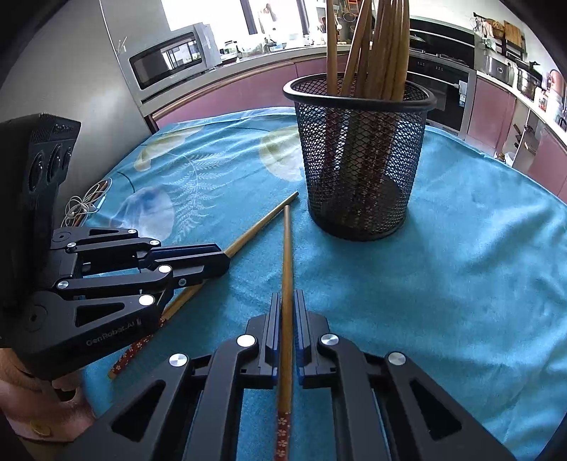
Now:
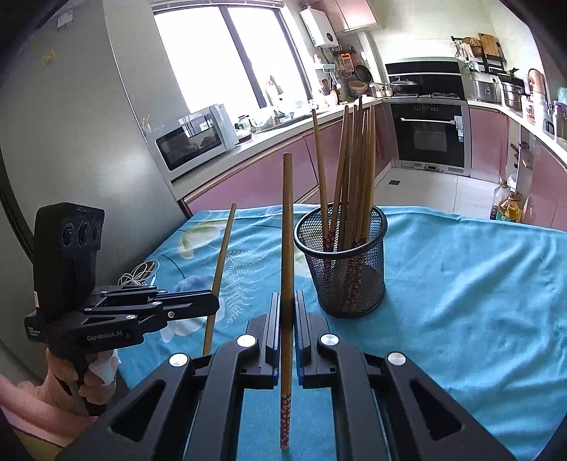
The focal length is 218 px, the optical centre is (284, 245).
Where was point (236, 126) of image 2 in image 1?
[222, 51]
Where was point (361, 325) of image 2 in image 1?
[377, 252]
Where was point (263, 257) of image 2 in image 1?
[233, 159]
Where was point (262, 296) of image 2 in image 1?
[225, 205]
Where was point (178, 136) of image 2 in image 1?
[154, 54]
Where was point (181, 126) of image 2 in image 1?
[159, 43]
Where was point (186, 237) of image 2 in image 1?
[147, 150]
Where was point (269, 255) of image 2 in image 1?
[241, 156]
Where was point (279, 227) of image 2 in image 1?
[257, 129]
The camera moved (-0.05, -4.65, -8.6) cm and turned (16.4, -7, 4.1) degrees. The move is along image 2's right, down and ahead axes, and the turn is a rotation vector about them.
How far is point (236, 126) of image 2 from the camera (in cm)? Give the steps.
In image 1: (222, 51)
Lens distortion: too large to triangulate
Depth ≈ 141.8 cm
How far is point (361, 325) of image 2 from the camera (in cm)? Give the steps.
In image 1: (377, 252)
Lens distortion: too large to triangulate
Depth ≈ 20.8 cm
